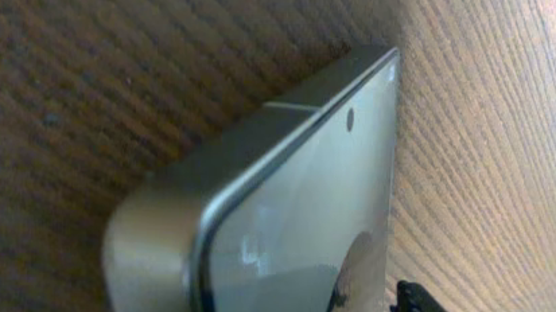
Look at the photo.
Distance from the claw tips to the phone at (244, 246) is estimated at 0.04 m.
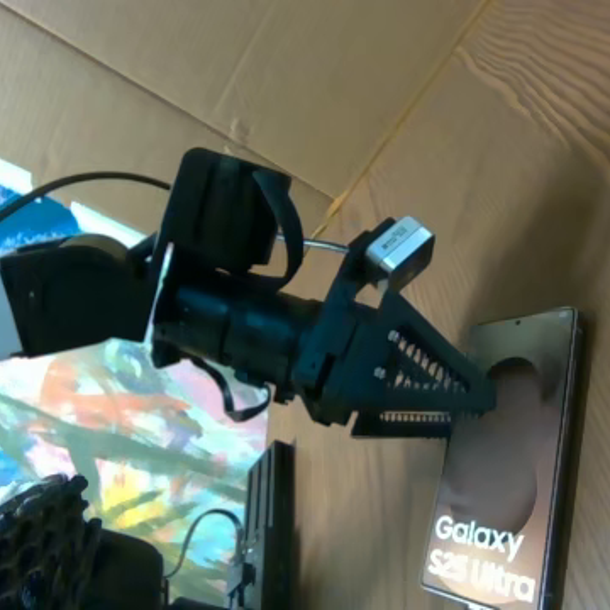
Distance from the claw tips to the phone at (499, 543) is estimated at 0.22 m.
